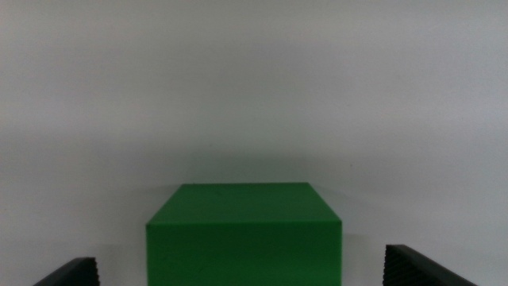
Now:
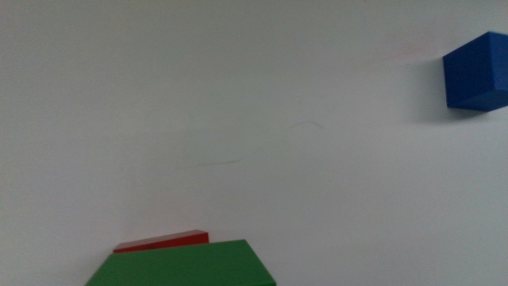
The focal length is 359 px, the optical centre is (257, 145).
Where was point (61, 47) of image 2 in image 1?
out of view
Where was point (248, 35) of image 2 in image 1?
out of view
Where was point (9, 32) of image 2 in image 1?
out of view
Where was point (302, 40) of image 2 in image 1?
out of view
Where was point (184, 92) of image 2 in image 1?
out of view
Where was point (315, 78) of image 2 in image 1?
out of view
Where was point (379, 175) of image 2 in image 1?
out of view
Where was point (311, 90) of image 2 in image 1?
out of view
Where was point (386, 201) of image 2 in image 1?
out of view
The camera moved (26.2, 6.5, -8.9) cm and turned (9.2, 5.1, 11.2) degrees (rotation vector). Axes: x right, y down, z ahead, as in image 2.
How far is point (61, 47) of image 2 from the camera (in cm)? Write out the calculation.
Match in image 1: out of view, so can't triangulate
Depth by eye ≈ 23.4 cm
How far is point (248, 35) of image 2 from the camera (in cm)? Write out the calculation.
Match in image 1: out of view, so can't triangulate
Depth by eye ≈ 24.0 cm
